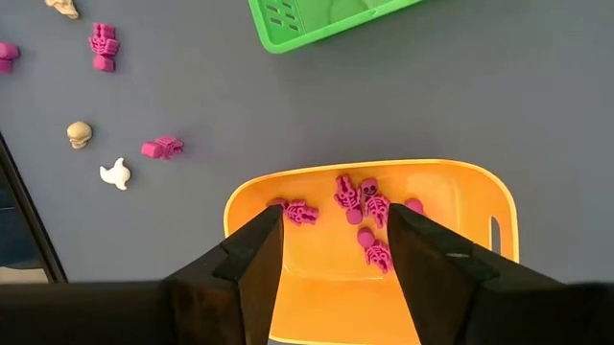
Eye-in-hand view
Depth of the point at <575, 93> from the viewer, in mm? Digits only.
181
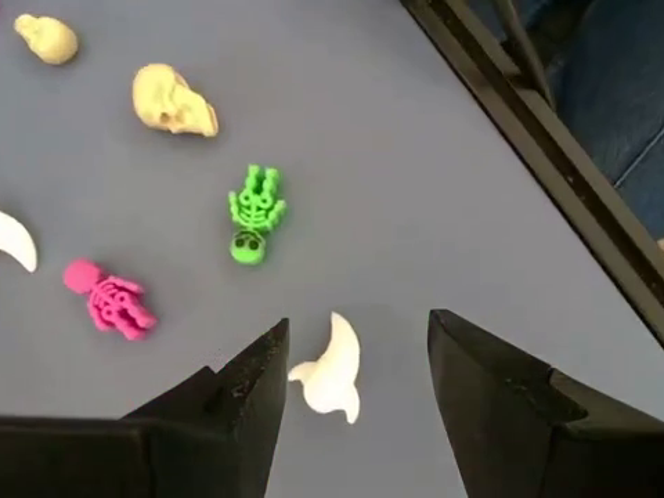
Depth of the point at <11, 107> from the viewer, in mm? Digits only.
172
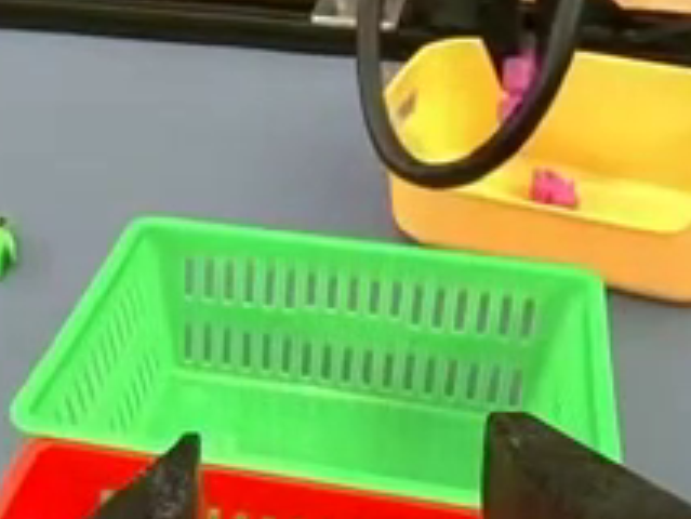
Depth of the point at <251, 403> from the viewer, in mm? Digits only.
359
